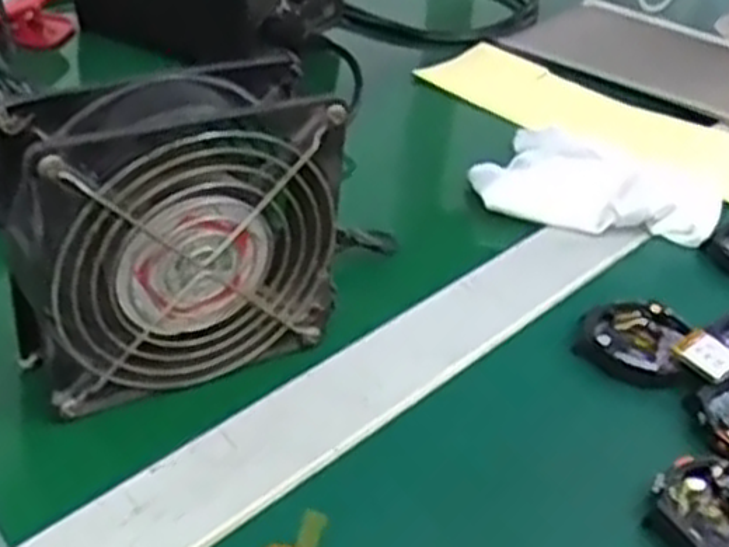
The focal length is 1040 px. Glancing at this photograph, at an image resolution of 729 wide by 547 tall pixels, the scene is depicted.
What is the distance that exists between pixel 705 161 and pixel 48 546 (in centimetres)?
49.6

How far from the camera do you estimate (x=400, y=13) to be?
3.733ft

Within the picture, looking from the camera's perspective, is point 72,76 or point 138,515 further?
point 72,76

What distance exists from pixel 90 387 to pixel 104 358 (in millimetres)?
16

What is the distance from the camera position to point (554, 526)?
386mm

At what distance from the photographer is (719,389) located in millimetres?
430

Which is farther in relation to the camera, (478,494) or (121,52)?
(121,52)

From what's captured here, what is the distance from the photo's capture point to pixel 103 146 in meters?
0.352

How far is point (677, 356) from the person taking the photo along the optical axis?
441 millimetres

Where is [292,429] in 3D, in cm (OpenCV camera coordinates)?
(-2.8, 6.0, 39.5)

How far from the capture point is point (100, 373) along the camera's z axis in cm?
39.3

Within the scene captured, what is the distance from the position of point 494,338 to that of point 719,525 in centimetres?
12.5

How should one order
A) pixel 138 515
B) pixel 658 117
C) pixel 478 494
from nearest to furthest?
1. pixel 138 515
2. pixel 478 494
3. pixel 658 117

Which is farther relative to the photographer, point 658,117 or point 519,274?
point 658,117

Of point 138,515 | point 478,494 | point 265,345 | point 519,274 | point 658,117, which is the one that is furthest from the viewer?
point 658,117

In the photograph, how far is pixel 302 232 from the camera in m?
0.412

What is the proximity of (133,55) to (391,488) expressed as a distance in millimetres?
420

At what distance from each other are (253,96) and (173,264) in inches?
2.92

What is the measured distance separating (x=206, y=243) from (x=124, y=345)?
5.0cm

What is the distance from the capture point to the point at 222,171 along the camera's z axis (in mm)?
380

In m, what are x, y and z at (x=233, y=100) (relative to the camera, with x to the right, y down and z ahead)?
(-0.050, -0.067, 0.399)

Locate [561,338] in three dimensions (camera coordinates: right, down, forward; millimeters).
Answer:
(89, 29, 468)

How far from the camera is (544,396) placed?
0.438 meters
